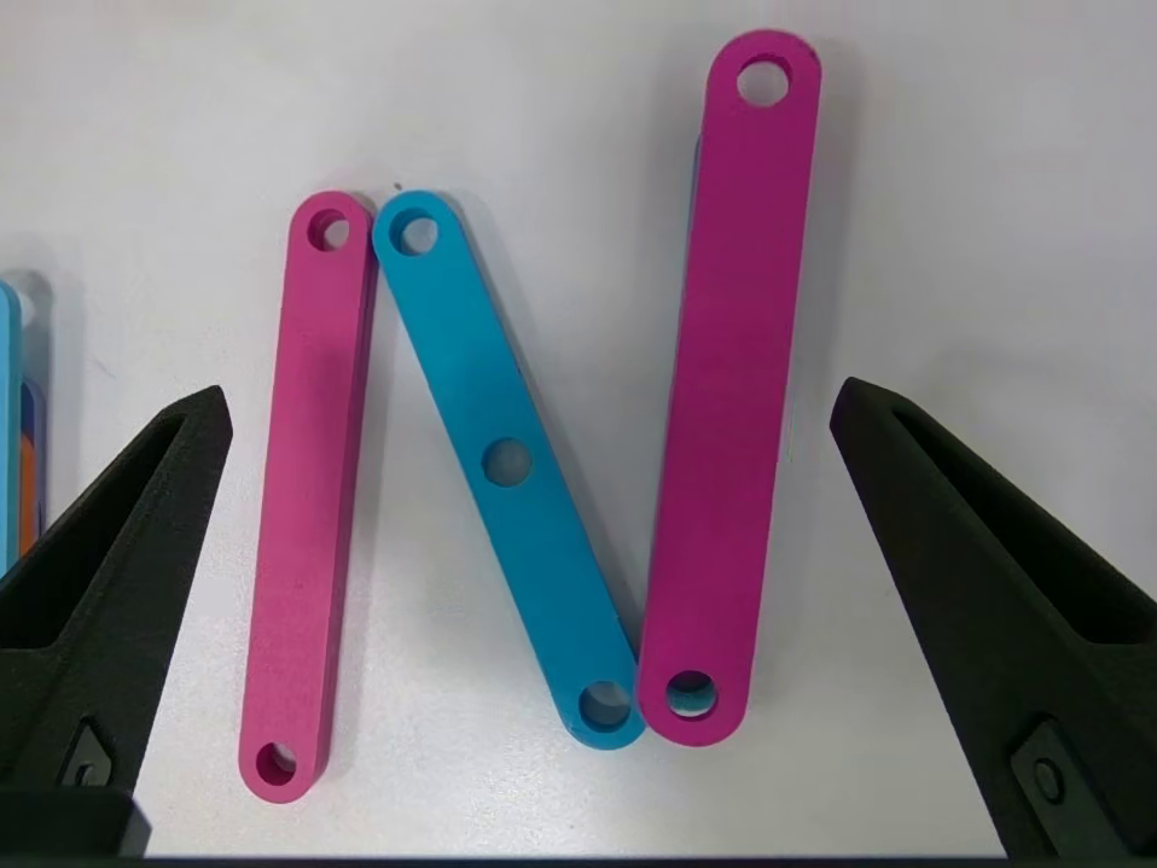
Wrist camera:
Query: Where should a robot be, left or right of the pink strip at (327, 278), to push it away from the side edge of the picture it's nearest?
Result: left
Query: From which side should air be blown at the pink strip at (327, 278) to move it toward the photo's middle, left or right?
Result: left
